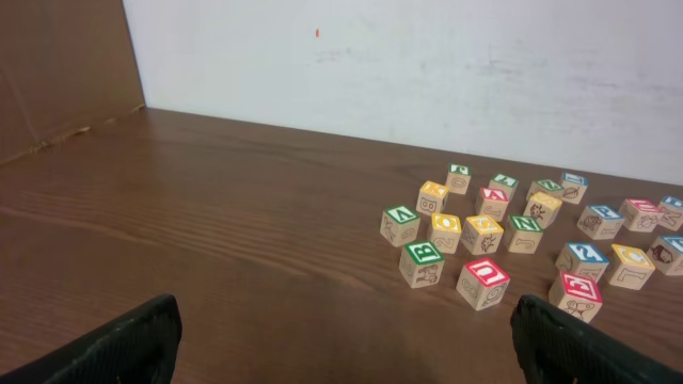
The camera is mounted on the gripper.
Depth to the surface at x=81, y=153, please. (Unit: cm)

Estimated at 50.8 centimeters.

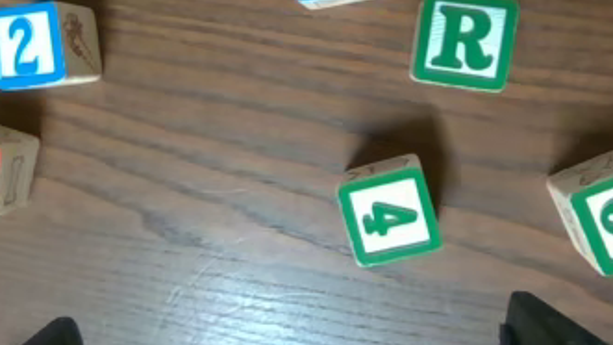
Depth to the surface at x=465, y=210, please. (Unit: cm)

Estimated at 23.4 centimeters.

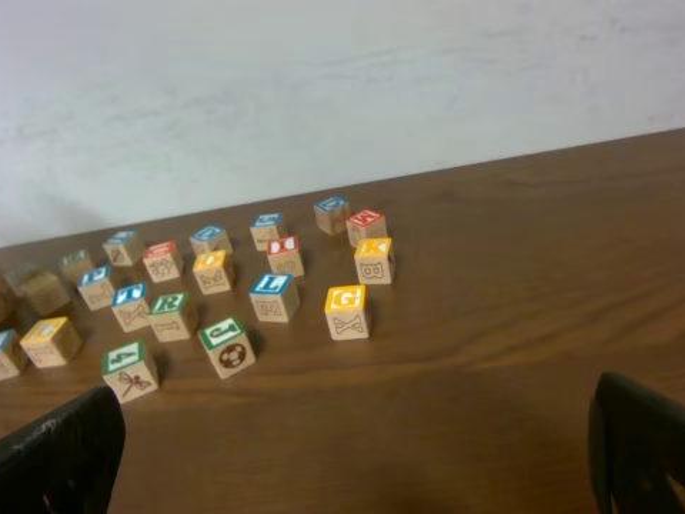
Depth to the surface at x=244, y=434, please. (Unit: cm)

Estimated at 30.3 centimeters.

